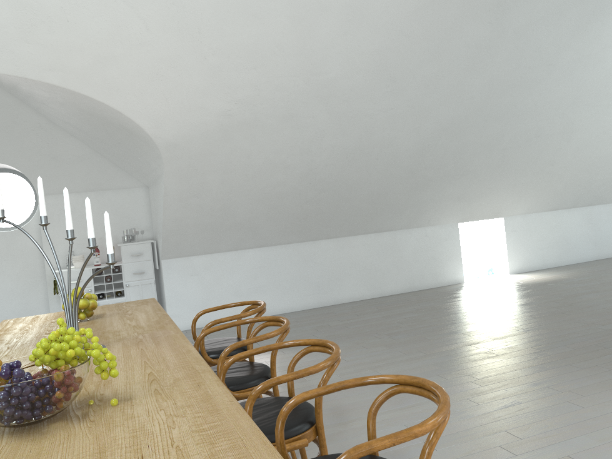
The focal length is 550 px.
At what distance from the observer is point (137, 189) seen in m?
7.46

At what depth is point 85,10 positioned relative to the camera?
157 inches

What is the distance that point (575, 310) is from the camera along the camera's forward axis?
582 centimetres

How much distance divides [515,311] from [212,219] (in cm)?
354

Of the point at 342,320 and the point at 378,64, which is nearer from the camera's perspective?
the point at 378,64

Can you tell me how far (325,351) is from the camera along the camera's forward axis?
253cm

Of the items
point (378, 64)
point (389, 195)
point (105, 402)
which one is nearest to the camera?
point (105, 402)

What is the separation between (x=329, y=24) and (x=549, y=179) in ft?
16.0

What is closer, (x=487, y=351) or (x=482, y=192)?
(x=487, y=351)

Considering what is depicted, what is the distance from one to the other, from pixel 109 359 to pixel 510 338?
4.14 m

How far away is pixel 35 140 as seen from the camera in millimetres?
6427

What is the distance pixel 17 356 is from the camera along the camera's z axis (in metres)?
2.57

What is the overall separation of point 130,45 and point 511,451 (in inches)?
151

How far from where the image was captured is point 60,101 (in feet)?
16.7

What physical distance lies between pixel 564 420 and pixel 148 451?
104 inches

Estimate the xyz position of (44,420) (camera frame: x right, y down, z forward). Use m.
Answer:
(-0.74, 0.54, 1.58)

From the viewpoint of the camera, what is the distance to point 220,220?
21.5 ft

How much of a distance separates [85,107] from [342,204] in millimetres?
3276

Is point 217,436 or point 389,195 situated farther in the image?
point 389,195

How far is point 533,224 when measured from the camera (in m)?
8.86

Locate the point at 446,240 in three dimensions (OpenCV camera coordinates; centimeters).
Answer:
(209, 16, 829)

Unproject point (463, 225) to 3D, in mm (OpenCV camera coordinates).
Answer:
(6078, -160, 21420)

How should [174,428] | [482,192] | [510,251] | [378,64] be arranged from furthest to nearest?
[510,251] > [482,192] > [378,64] > [174,428]
